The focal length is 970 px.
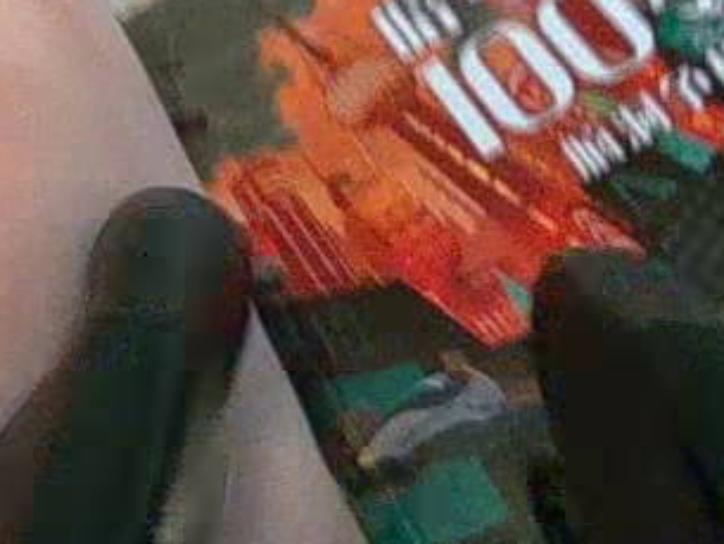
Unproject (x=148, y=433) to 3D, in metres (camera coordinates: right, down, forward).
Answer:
(-0.015, 0.011, 0.066)

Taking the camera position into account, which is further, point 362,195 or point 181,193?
point 362,195

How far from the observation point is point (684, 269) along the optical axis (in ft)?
0.540

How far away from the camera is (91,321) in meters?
0.076

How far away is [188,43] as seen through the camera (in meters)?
0.207

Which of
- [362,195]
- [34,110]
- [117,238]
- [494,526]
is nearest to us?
[117,238]

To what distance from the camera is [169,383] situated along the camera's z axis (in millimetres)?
71

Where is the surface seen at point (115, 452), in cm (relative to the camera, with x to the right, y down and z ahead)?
(-1.6, 1.2, 6.4)

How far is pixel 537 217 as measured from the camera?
17.4 cm

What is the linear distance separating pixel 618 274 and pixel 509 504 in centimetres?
6.6

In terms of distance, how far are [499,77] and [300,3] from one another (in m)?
0.048

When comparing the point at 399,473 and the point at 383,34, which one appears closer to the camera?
the point at 399,473

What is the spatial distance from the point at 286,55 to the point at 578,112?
61 millimetres

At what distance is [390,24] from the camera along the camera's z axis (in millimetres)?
198

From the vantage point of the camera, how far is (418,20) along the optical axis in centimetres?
19.8

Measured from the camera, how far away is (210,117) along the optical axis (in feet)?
0.644

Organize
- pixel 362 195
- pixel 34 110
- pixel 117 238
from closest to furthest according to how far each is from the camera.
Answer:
pixel 117 238, pixel 34 110, pixel 362 195

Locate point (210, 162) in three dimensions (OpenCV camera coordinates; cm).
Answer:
(-3.1, -2.2, 19.0)

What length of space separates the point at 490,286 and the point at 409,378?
22mm

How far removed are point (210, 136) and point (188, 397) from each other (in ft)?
0.425

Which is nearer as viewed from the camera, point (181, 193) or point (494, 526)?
point (181, 193)

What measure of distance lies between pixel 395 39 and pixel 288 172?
3.7cm

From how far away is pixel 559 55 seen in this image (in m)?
0.188
